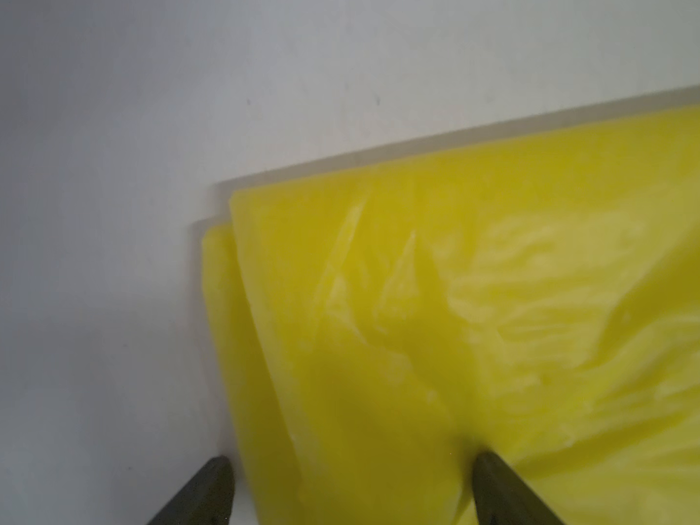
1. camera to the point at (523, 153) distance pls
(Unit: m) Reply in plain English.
I'd estimate 0.079 m.
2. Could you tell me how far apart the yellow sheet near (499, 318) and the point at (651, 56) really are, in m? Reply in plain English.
Around 0.064 m, point to point.
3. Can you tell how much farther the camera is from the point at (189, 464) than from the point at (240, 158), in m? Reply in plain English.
Estimated 0.021 m.
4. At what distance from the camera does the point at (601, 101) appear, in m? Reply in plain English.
I'd say 0.081 m.
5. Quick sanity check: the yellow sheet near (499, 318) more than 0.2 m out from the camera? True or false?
False.
